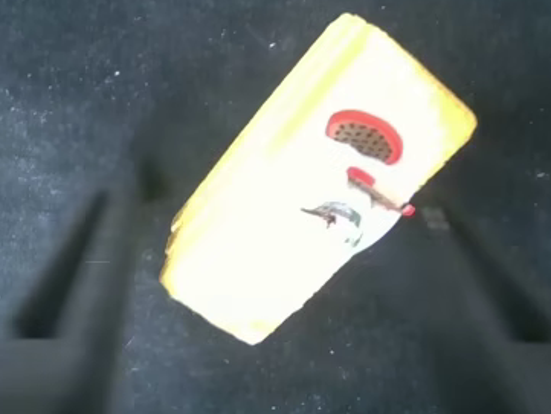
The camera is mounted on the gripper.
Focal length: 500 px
Input: depth from camera for the surface at 226,51
Output: Roughly 109 mm from the viewpoint.
Input: Estimate the camera's range to the surface at 396,251.
Output: 135 mm or so.
Input: Guess how far the surface at 107,153 is from the lens.
Output: About 117 mm.
Input: Range to the surface at 512,3?
Output: Estimated at 107 mm.
Input: What is the distance between the camera and the surface at 0,115?
Output: About 111 mm from the camera.
Input: how far away is the surface at 371,350 from the camera in this shot
Output: Depth: 151 mm.
